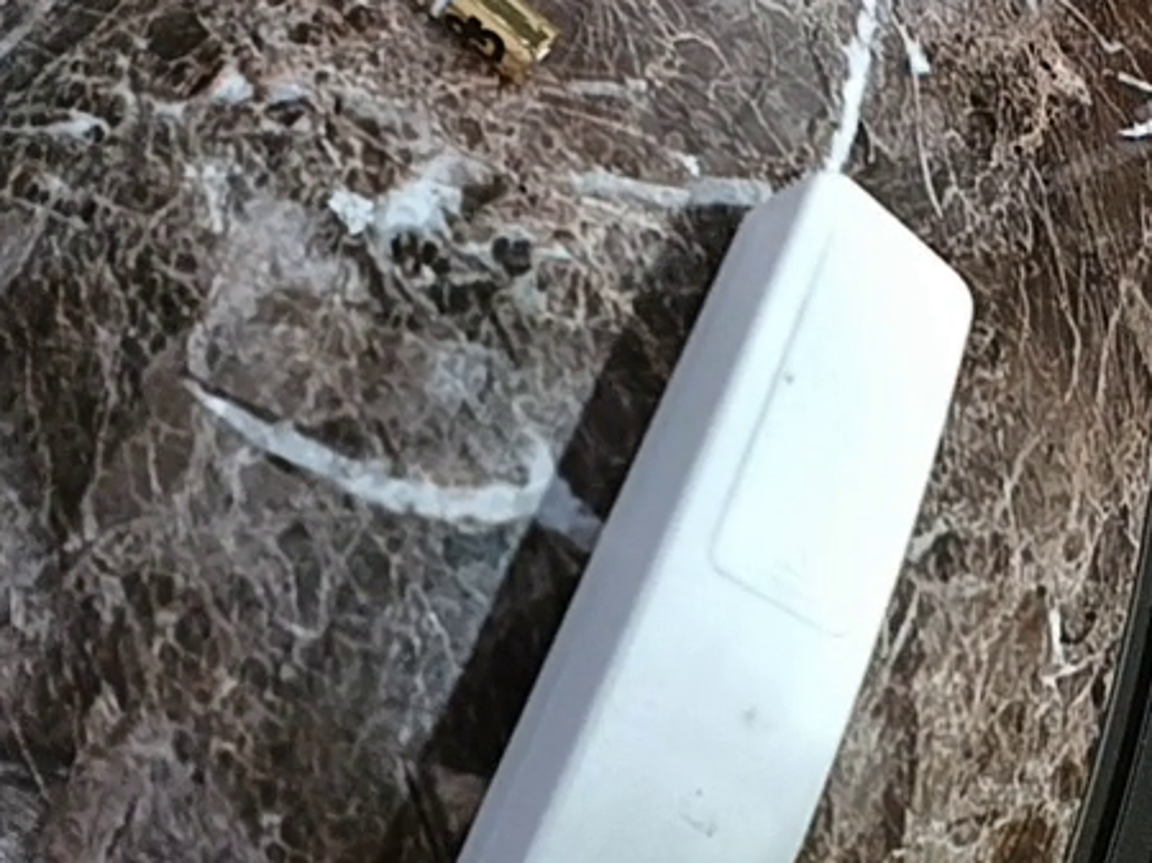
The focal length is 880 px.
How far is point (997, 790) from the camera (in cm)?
15.0
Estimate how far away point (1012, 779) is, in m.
0.15
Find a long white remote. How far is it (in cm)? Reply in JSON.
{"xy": [715, 628], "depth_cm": 9.9}
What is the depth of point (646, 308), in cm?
12.6
